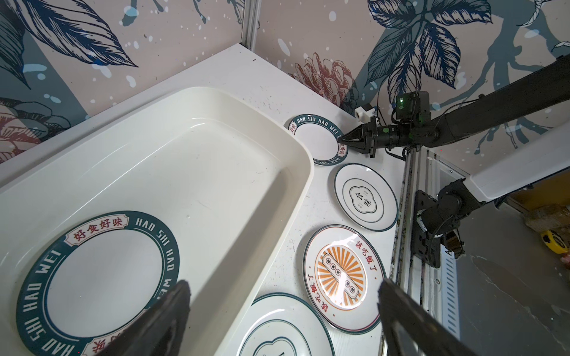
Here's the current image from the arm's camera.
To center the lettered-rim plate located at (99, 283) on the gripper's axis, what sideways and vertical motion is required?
Move the gripper 26.0 centimeters left and 17.0 centimeters down.

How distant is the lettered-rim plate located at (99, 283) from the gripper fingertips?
Something like 33.7 centimeters.

